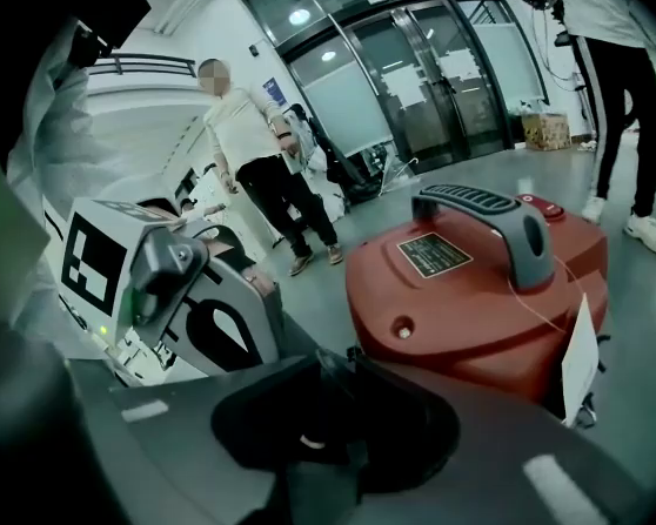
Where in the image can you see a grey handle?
(488, 215)

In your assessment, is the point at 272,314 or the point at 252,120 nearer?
the point at 272,314

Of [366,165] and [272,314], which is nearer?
[272,314]

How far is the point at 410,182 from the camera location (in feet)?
6.89

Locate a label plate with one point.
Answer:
(433,254)

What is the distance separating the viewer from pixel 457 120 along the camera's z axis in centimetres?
171.6

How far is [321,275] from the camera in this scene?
1189mm

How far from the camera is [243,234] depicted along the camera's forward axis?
8.602ft

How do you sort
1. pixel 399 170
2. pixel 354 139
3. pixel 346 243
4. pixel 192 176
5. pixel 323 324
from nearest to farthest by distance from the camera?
pixel 323 324
pixel 346 243
pixel 399 170
pixel 354 139
pixel 192 176

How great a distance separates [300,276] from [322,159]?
1596 millimetres

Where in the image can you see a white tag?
(578,355)

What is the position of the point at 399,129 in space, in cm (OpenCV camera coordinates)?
(97.2, -190.6, 207.8)

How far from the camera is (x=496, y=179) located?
1131 mm

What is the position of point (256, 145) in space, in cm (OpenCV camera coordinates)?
(-42.7, -69.1, 91.7)

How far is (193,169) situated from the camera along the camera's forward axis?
8.534 feet

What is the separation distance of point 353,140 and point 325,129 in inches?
18.68

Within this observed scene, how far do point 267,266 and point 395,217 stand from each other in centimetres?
149.5

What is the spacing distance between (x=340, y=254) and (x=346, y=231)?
1.861ft

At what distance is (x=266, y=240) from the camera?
273.6 cm

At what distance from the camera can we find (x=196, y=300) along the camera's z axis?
11.9 cm
